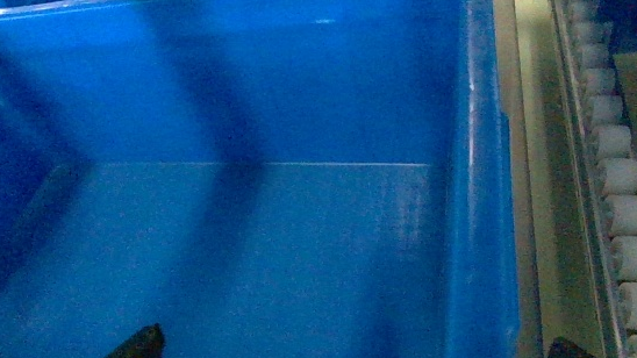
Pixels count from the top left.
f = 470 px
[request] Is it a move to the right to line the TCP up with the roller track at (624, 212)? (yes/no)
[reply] Yes.
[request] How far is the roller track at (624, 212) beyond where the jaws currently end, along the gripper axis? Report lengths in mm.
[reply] About 227 millimetres.
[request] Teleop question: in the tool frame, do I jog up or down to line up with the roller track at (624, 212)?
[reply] Down.
